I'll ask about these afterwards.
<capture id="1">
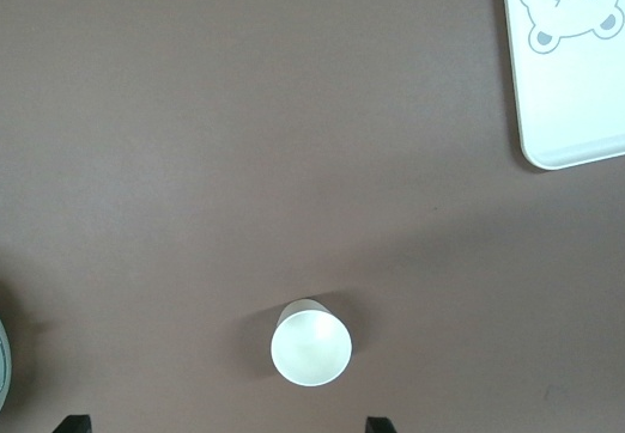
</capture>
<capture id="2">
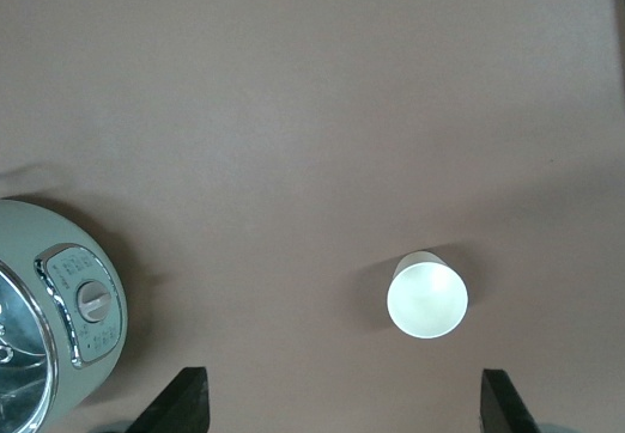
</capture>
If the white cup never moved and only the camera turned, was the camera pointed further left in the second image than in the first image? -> yes
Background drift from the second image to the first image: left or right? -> left
